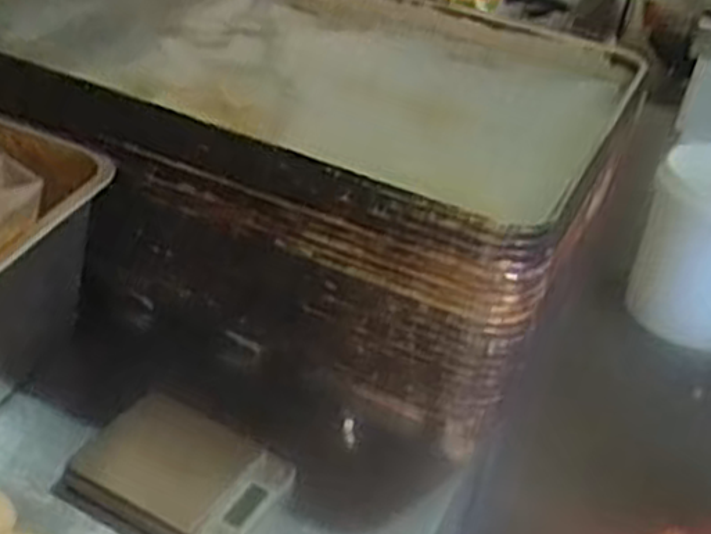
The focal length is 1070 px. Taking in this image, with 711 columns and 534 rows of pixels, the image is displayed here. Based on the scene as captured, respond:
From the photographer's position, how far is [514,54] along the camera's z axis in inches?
41.84

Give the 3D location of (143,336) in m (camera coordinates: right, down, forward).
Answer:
(-0.178, 0.058, 0.889)

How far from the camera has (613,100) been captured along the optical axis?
3.522 ft

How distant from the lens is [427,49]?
3.519 ft

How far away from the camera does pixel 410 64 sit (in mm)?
1039

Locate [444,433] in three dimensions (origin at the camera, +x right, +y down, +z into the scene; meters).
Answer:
(0.066, 0.126, 0.826)

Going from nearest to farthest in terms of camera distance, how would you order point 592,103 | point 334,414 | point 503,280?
point 503,280 → point 334,414 → point 592,103

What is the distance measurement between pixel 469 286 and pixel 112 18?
47.6cm

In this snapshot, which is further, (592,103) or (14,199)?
(592,103)

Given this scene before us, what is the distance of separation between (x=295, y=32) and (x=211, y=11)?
0.089m

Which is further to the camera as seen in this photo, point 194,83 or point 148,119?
point 194,83

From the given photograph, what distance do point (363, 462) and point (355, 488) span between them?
0.090 feet

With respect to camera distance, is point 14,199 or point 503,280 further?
point 503,280

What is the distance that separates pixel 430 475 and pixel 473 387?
0.435ft

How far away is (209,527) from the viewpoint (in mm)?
686

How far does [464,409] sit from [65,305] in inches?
12.00

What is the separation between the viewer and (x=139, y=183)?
808 millimetres

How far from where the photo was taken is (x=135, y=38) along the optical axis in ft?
3.281

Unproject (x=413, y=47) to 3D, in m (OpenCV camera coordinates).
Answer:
(0.055, -0.214, 1.069)

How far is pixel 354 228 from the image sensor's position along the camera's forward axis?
758 mm

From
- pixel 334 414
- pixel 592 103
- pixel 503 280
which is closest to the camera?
pixel 503 280

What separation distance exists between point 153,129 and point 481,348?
286 mm

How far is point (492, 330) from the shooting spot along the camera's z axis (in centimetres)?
77.9
